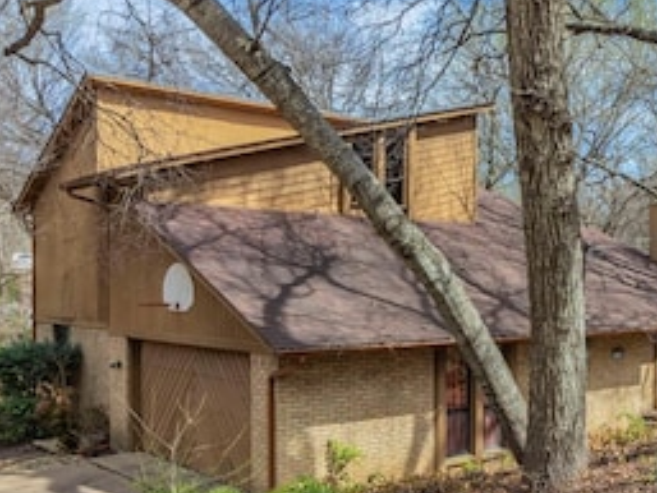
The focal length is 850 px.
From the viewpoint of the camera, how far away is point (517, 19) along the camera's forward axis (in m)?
5.92

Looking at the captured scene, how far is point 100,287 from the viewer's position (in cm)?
1724

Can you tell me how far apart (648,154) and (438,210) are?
28.5 feet

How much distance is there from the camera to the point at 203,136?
56.1 feet

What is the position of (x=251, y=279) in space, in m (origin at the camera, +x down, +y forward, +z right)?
(0.49, 12.37, -1.04)

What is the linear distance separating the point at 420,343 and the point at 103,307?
25.4ft

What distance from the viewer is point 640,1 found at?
1905 cm

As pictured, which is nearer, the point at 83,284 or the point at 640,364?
the point at 640,364

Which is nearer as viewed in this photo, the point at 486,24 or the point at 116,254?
the point at 486,24

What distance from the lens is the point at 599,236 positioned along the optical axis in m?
19.2

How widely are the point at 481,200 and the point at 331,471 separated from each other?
9.11 metres

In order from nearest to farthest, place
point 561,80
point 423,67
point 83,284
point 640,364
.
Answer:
point 561,80 < point 423,67 < point 640,364 < point 83,284

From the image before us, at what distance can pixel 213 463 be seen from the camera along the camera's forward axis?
13.1m

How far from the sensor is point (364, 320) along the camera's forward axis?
12.0 m

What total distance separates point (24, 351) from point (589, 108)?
49.2 feet

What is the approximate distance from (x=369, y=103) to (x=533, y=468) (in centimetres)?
558

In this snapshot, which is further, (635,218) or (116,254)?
(635,218)

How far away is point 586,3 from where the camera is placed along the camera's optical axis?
10184 millimetres

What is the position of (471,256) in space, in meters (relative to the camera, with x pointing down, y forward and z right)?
(0.19, 15.36, 2.64)

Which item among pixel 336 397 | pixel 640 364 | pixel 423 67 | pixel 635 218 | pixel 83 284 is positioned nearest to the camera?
pixel 423 67

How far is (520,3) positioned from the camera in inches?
232

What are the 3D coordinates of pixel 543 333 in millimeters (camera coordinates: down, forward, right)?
(645, 6149, 1602)

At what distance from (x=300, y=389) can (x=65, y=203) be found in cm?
968
